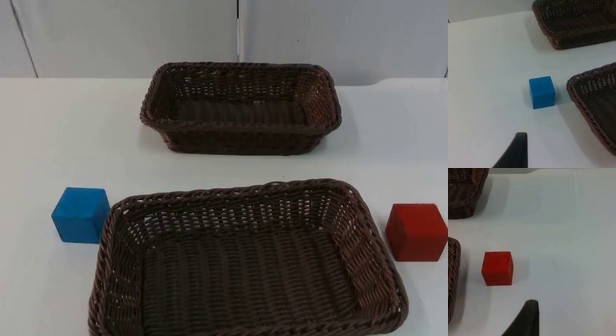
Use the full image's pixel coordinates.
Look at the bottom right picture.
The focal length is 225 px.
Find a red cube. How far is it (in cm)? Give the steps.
Location: (497, 268)
Endpoints: (497, 251), (497, 285)
Apparent size = 285 − 251 = 34 px
Real size ≈ 6.7 cm
Distance = focal length × real size ÷ apparent size = 225 × 6.7 ÷ 34 = 44.3 cm
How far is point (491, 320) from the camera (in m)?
0.398
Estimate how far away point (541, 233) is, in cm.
53.7
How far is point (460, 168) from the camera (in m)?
0.629
